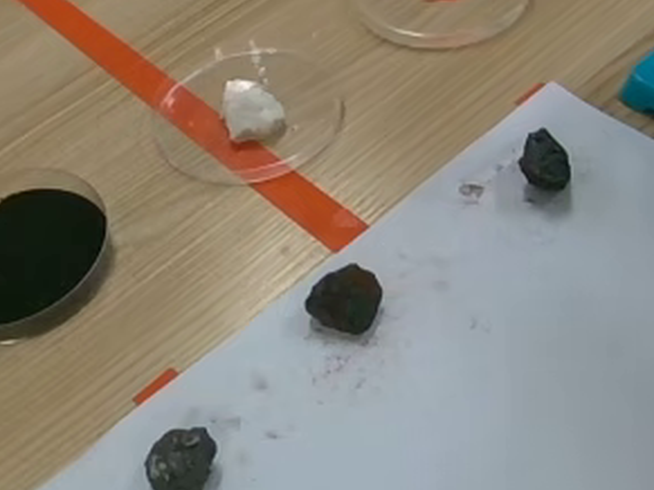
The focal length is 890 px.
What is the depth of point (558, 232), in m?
0.353
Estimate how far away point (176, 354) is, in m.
0.348
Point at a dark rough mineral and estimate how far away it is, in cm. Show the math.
Position in the image: (342, 302)
Edges: (332, 327), (361, 268)
Size in pixels = sqrt((361 - 332)**2 + (327 - 268)**2) = 66 px
Real size ~ 2.5 cm
Distance = focal length * real size / size in pixels = 890 * 2.5 / 66 = 33.7 cm
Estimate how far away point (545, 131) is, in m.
0.367
